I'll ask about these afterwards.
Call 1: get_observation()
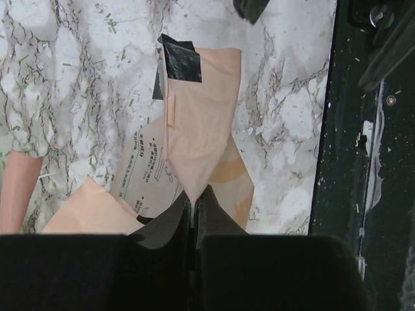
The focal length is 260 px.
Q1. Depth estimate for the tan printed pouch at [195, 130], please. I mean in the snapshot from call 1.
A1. 122 millimeters

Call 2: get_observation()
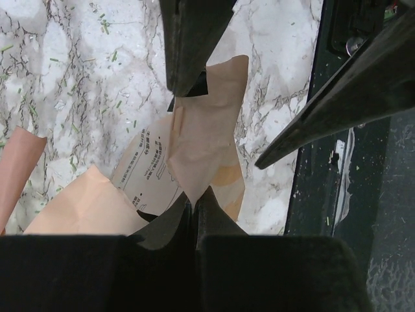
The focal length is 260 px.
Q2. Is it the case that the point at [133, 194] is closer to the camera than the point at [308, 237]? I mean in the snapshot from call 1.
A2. no

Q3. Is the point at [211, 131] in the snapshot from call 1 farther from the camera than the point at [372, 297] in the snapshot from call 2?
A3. no

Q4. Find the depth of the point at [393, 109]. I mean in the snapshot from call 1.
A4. 300 millimeters

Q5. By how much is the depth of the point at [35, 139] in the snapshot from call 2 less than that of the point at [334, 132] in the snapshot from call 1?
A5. 170 millimeters

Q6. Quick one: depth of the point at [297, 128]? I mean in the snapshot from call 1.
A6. 292 millimeters

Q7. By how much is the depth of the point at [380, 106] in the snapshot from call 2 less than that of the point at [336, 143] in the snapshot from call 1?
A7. 230 millimeters

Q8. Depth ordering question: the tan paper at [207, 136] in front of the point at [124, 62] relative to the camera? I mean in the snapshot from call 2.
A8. yes

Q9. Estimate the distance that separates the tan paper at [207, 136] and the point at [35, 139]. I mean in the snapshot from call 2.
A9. 88 millimeters

